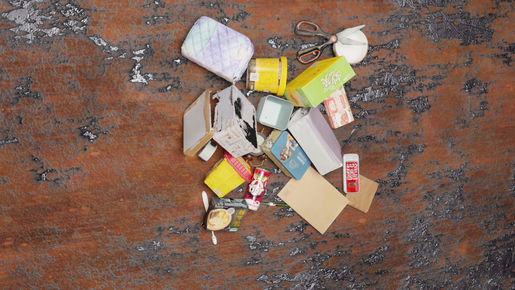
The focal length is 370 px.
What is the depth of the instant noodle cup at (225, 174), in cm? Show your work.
Edge pixels: (212, 190), (244, 159)
True span ≈ 13.9 cm
Apparent span = √((244 - 212)² + (190 - 159)²) = 45 px
Depth = focal length · true span / apparent span = 370 · 13.9 / 45 = 114.3 cm
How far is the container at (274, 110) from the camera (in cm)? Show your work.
Edge pixels: (257, 106), (290, 117)
True span ≈ 10.8 cm
Apparent span = √((290 - 257)² + (117 - 106)²) = 35 px
Depth = focal length · true span / apparent span = 370 · 10.8 / 35 = 114.2 cm
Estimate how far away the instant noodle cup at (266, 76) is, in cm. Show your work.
Edge pixels: (246, 76), (287, 76)
True span ≈ 12.4 cm
Apparent span = 287 - 246 = 41 px
Depth = focal length · true span / apparent span = 370 · 12.4 / 41 = 111.9 cm
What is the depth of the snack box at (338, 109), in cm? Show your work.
Edge pixels: (333, 92), (344, 125)
True span ≈ 11.6 cm
Apparent span = √((344 - 333)² + (125 - 92)²) = 35 px
Depth = focal length · true span / apparent span = 370 · 11.6 / 35 = 122.6 cm
